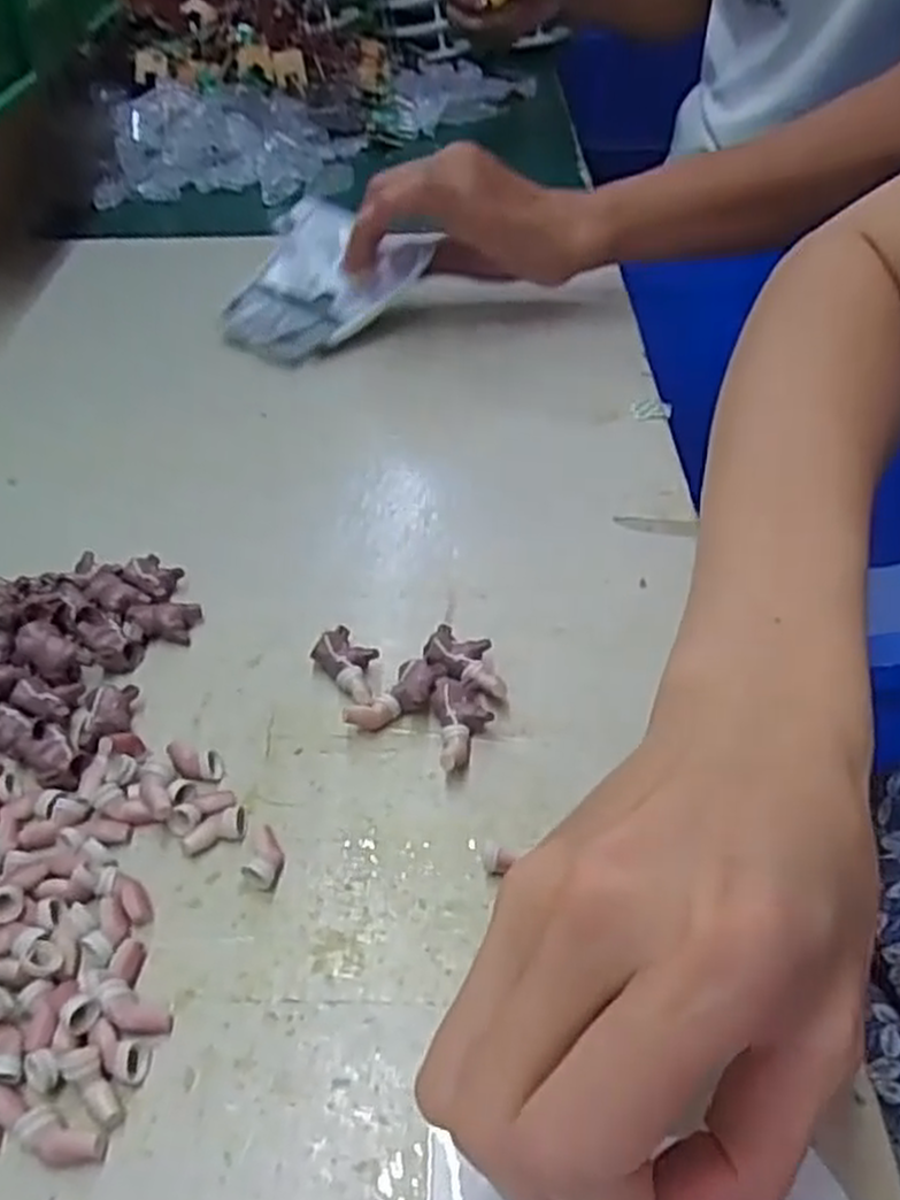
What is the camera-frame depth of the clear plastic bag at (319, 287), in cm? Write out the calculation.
Opposite edges: (224, 338), (438, 239)
True span across the view ~ 13.6 cm
Span in the image = sqrt((438 - 224)**2 + (338 - 239)**2) = 236 px
Focal length ~ 930 px
Distance from the camera = focal length * true span / span in the image = 930 * 13.6 / 236 = 53.6 cm
